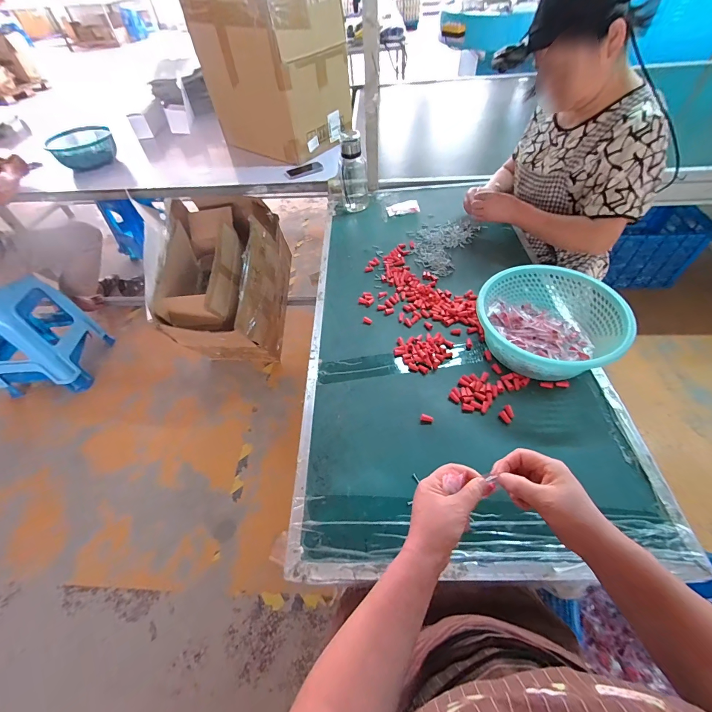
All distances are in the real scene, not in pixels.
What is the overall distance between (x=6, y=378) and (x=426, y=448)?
6.749 ft

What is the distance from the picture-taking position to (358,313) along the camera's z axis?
82.2 cm

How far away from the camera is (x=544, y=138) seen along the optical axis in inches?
35.86

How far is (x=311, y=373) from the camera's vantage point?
2.361ft

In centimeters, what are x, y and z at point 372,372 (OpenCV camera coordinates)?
(3.7, 3.6, 71.2)

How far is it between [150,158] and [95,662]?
222.4 centimetres

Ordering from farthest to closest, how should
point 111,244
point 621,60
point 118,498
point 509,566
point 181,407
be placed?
point 111,244
point 181,407
point 118,498
point 621,60
point 509,566

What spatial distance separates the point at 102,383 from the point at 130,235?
1003mm

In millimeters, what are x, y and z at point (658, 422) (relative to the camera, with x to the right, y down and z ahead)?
(1263, 279, 1372)

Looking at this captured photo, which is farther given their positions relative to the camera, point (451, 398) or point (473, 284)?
point (473, 284)

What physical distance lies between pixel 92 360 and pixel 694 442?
2893mm

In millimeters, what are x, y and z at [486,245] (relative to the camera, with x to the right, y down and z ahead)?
(386, -327, 972)

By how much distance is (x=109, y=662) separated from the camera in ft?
3.35

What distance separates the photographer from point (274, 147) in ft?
4.70

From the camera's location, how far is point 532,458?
402 millimetres

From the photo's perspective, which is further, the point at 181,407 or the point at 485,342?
the point at 181,407

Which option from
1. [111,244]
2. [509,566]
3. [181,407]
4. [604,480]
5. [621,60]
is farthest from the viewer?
[111,244]

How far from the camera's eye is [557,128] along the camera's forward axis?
87.5 centimetres

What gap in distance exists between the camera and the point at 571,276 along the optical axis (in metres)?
0.71

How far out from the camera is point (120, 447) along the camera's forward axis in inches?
57.70

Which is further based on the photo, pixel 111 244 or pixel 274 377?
pixel 111 244

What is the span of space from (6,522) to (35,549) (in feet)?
0.55

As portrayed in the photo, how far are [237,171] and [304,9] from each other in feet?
2.43
